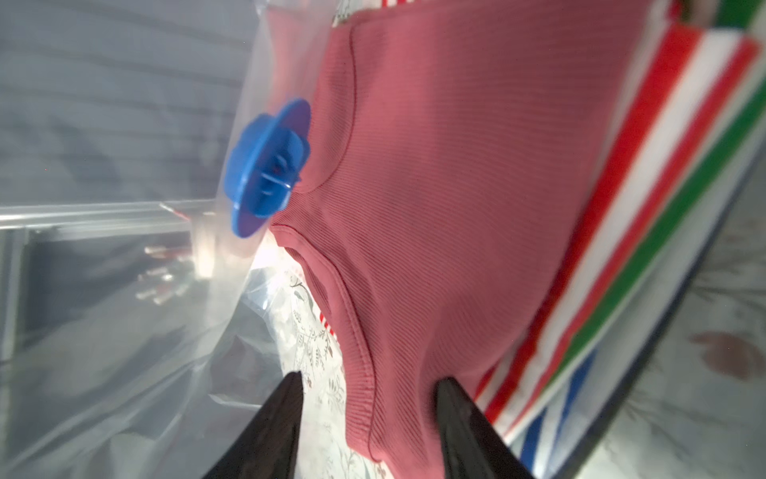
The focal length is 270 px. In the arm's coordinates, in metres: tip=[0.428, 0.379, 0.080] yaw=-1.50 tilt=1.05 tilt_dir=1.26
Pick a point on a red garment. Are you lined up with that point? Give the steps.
Red garment: pixel (464, 102)
Going straight down, the gripper lands at: (427, 365)
Gap right in the picture ~ 0.005 m
Gap up in the picture ~ 0.095 m
Picture right, in the arm's axes = (cos(yaw), sin(yaw)) = (cos(-1.50), sin(-1.50)) = (0.071, -0.997)
Picture up, in the arm's axes = (-sin(yaw), cos(yaw)) = (0.997, 0.071)
Move = gap right * picture right + gap up * picture up = 0.005 * (0.071, -0.997) + 0.095 * (0.997, 0.071) = (0.095, 0.002) m
New position = tip + move = (0.428, 0.379) + (0.095, 0.002) = (0.523, 0.381) m
Length of the move = sqrt(0.095**2 + 0.002**2) = 0.095 m
Lined up (within 0.02 m)? 0.095 >= 0.02, so no
